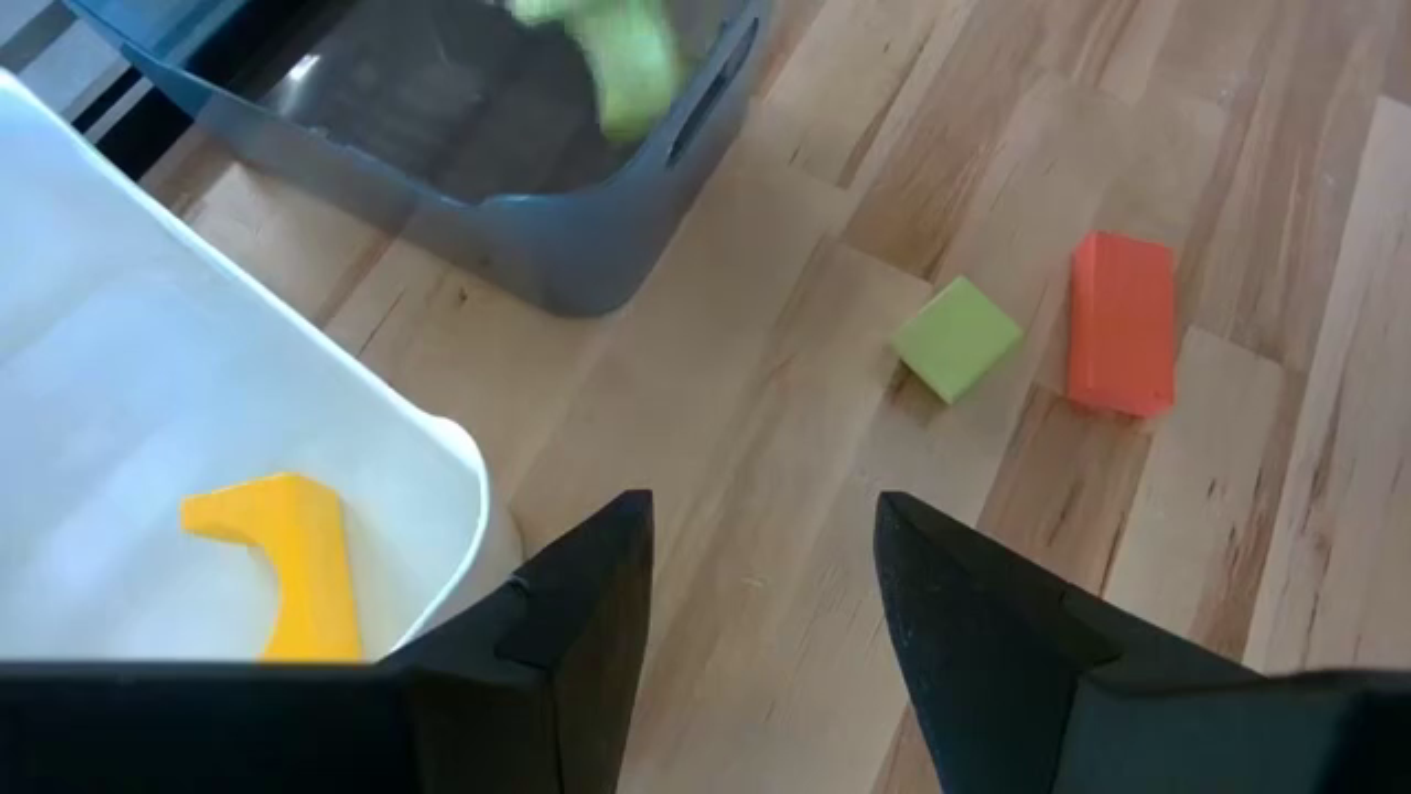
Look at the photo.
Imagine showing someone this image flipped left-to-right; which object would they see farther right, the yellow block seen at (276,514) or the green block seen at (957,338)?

The yellow block

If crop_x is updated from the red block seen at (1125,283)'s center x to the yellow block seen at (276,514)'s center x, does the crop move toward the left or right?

Left

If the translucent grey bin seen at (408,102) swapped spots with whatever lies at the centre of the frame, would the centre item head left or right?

Left

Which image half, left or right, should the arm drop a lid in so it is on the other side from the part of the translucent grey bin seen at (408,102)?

Right

